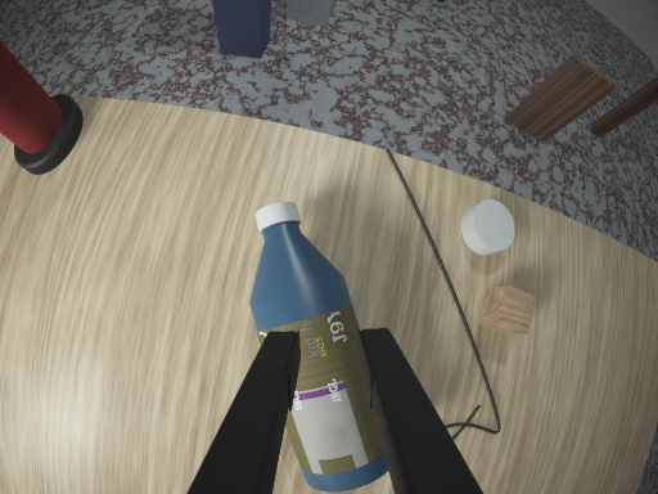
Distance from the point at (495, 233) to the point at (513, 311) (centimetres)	7.0
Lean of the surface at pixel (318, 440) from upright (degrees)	62
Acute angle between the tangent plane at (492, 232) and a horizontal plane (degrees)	0
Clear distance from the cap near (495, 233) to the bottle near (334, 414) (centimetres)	12.6
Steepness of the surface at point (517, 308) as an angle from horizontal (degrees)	0
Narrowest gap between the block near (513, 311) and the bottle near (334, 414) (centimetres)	11.3
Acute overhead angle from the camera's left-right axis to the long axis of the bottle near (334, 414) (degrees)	74
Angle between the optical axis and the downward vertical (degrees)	14
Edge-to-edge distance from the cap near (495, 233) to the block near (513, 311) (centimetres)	3.1
